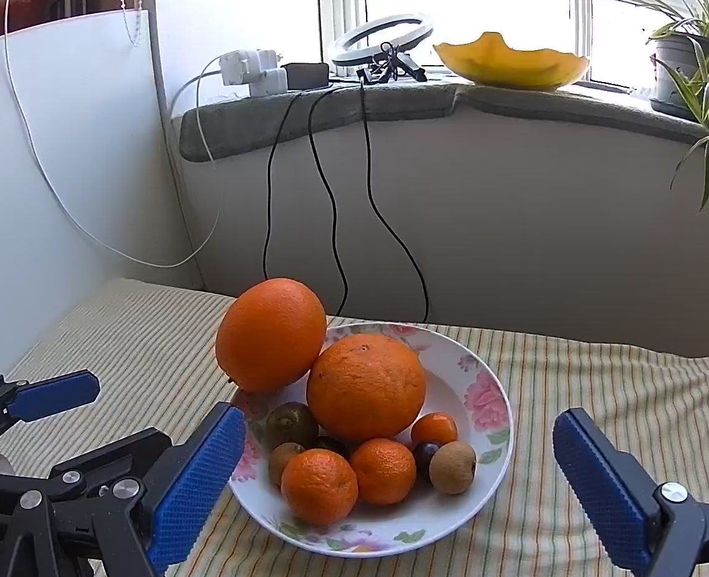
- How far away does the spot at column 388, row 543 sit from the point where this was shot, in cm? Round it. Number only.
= 15
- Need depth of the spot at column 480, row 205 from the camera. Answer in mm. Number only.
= 415
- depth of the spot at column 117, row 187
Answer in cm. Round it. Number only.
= 48
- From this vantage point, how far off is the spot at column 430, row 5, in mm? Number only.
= 912
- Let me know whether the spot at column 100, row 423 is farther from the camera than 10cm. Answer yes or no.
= Yes.
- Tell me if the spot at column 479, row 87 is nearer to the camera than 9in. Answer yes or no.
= No.
